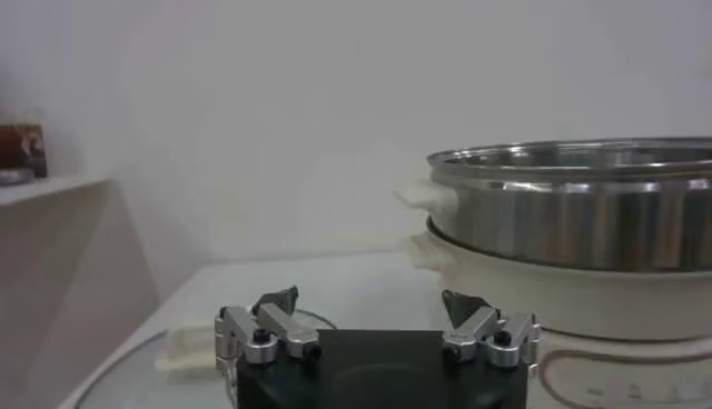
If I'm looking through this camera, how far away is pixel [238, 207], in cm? 75.2
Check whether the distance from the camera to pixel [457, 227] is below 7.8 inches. No
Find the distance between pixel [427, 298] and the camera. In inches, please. 22.8
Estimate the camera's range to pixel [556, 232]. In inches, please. 10.8
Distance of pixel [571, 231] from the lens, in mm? 269
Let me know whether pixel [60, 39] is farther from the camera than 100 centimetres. No
